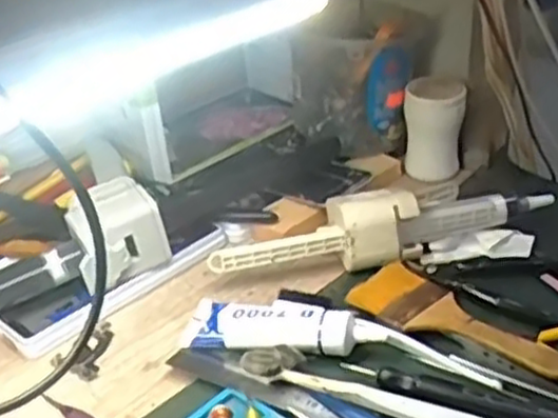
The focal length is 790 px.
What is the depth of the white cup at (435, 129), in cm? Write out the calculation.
Endpoints: (437, 76), (429, 182)
Actual span ≈ 9.8 cm
Span in pixels = √((437 - 429)² + (182 - 76)²) = 106 px
Distance = focal length · actual span / span in pixels = 790 · 9.8 / 106 = 73.0 cm
